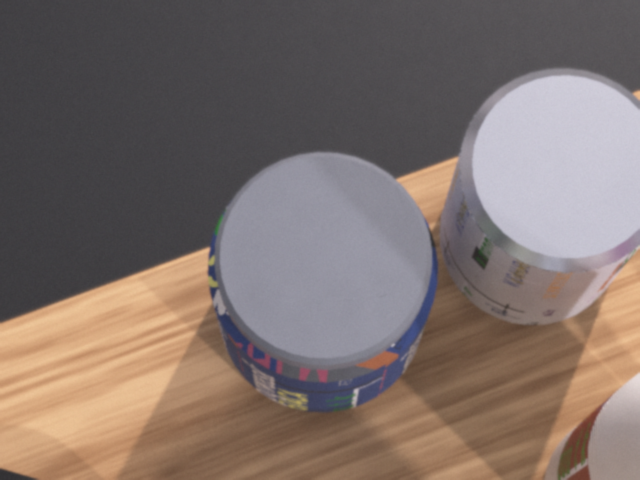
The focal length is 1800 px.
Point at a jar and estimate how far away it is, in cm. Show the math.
Location: (322, 281)
Edges: (215, 312), (435, 249)
Size in the image = sqrt((435 - 215)**2 + (312 - 249)**2) = 229 px
Real size ~ 8.1 cm
Distance = focal length * real size / size in the image = 1800 * 8.1 / 229 = 63.7 cm
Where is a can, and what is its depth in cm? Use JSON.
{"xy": [545, 196], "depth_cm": 62.2}
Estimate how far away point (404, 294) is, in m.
0.618
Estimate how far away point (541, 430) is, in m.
0.714
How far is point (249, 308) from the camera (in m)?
0.617
